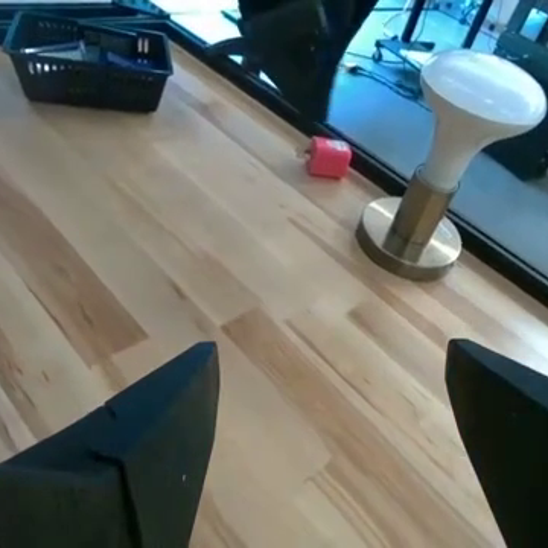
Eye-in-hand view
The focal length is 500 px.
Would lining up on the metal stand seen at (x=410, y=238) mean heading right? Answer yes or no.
Yes.

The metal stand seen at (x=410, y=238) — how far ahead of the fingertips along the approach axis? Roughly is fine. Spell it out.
Thirty-four centimetres.

